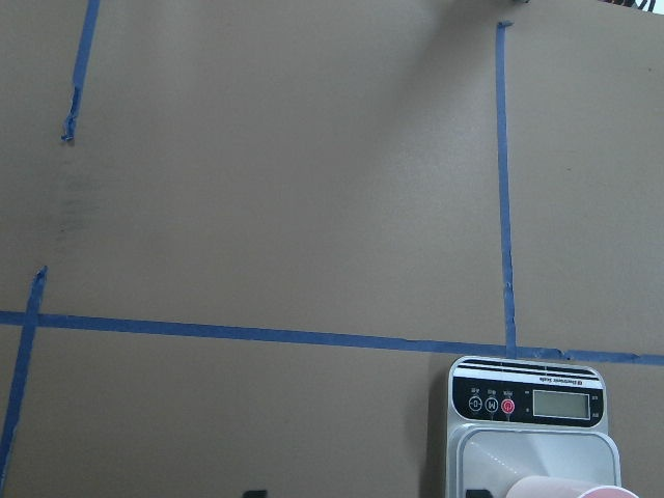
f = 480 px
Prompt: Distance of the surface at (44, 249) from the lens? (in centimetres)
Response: 38.0 cm.

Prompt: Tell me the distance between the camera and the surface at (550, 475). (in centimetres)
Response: 38.3 cm.

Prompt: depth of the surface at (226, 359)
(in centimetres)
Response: 38.7 cm.

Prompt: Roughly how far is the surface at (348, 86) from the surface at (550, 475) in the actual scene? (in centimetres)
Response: 38.0 cm.

